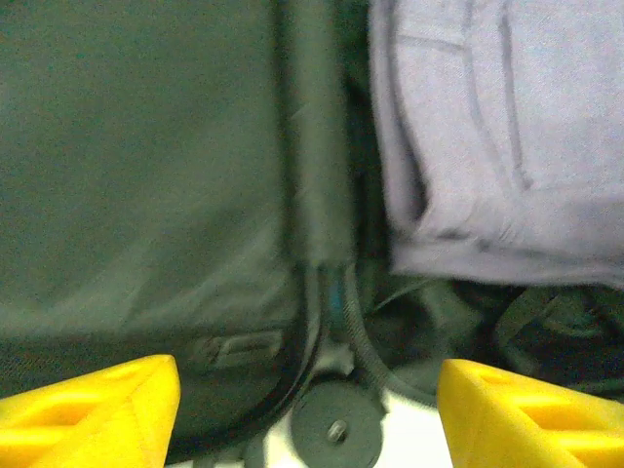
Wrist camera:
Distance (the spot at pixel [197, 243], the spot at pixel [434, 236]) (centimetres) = 13.3
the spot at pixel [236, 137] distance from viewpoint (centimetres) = 18.9
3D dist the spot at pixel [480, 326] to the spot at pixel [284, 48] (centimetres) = 22.2
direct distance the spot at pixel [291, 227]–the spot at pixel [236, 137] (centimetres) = 5.2
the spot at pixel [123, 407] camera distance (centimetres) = 6.7
